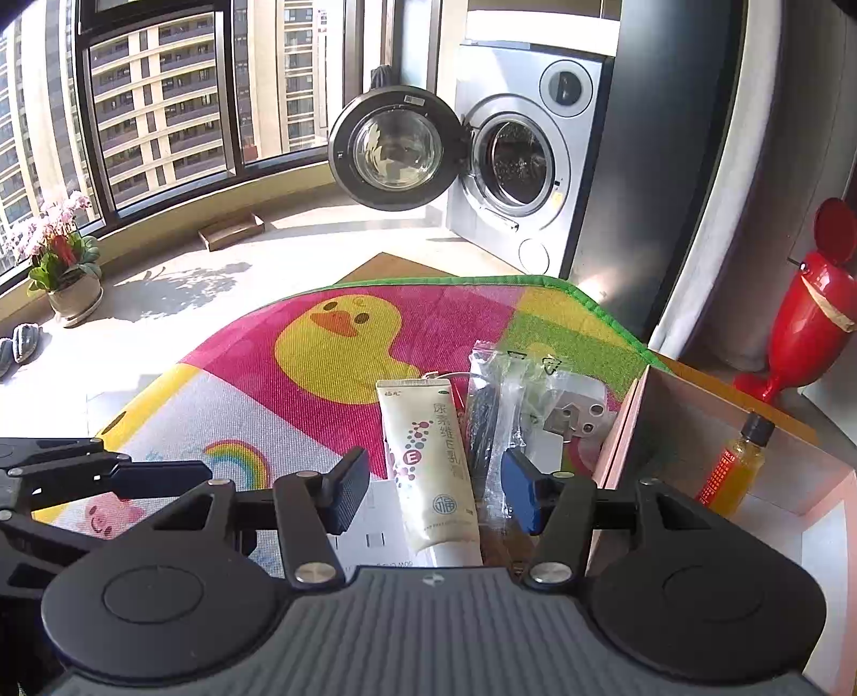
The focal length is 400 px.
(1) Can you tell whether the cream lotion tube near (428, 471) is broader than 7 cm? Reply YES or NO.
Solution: NO
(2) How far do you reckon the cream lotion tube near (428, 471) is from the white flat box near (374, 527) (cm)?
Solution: 4.0 cm
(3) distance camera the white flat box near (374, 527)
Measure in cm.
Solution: 18.5 cm
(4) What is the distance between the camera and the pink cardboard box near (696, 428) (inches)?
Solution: 8.6 in
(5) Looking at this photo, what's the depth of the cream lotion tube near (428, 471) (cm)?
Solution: 18.6 cm
